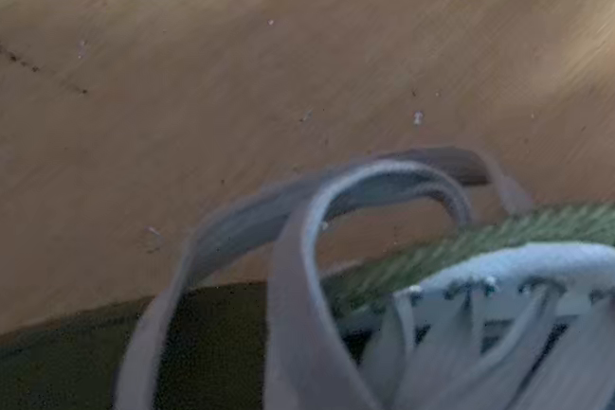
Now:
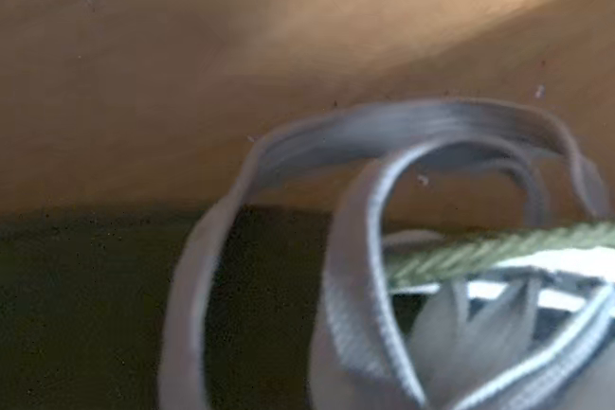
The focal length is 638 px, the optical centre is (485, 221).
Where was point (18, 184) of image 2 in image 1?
out of view
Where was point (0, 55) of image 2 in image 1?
out of view
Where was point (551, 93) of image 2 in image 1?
[430, 115]
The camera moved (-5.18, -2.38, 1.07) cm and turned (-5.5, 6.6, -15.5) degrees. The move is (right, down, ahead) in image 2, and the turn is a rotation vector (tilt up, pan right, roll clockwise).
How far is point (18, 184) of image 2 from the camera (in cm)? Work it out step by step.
In image 1: out of view, so can't triangulate
Estimated depth: about 13.6 cm
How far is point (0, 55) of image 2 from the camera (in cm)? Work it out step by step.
In image 1: out of view, so can't triangulate
Estimated depth: about 13.2 cm
